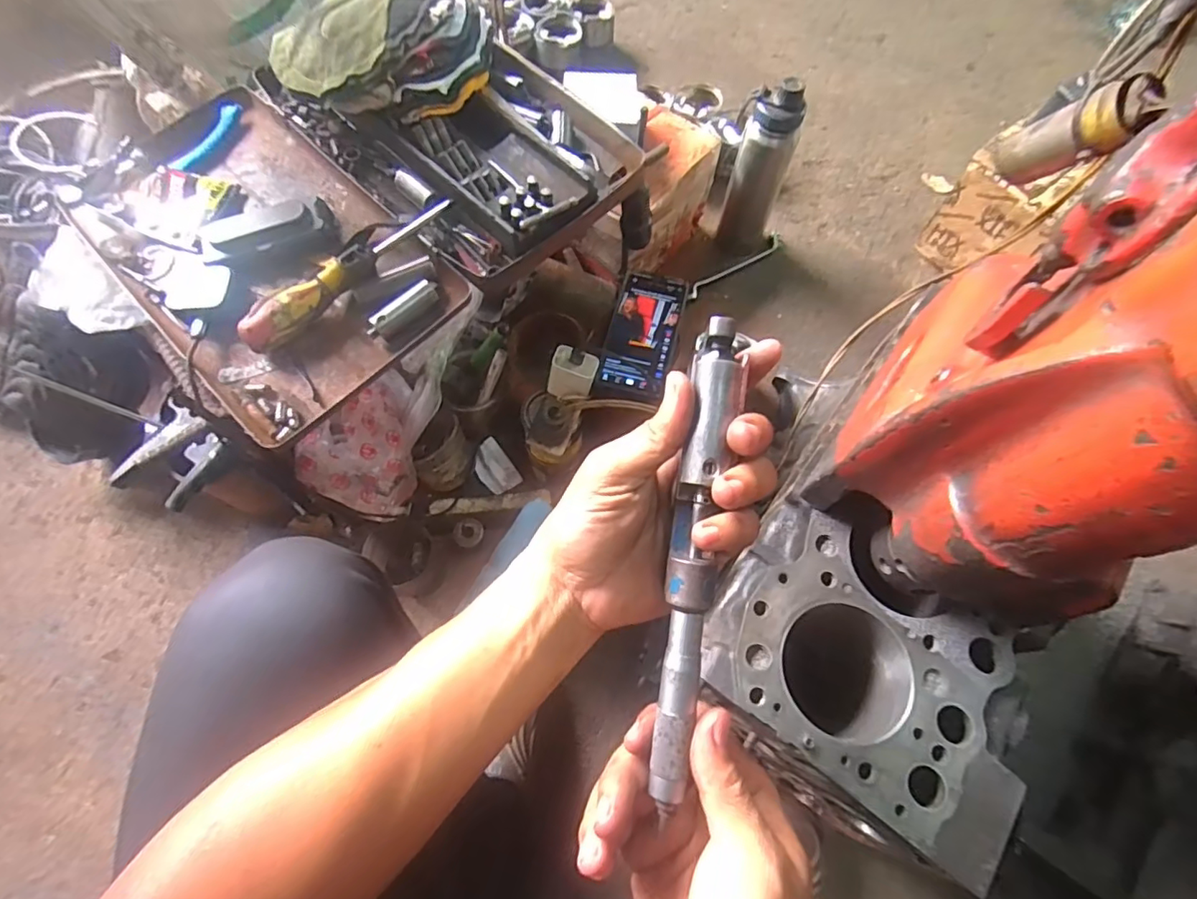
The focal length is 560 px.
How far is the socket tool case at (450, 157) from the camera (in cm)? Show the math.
Endpoints: (250, 79), (647, 248)
Physical span ~ 40.5 cm
Apparent span = sqrt((647 - 250)**2 + (248 - 79)**2) = 431 px
Distance from the camera = focal length * physical span / apparent span = 560 * 40.5 / 431 = 52.6 cm
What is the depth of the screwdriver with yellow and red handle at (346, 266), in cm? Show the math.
Endpoints: (249, 348), (447, 198)
Physical span ~ 20.4 cm
Apparent span = sqrt((447 - 249)**2 + (348 - 198)**2) = 248 px
Distance from the camera = focal length * physical span / apparent span = 560 * 20.4 / 248 = 46.1 cm
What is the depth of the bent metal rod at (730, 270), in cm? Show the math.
Endpoints: (687, 296), (780, 239)
Physical span ~ 18.4 cm
Apparent span = sqrt((780 - 687)**2 + (296 - 239)**2) = 109 px
Distance from the camera = focal length * physical span / apparent span = 560 * 18.4 / 109 = 94.5 cm
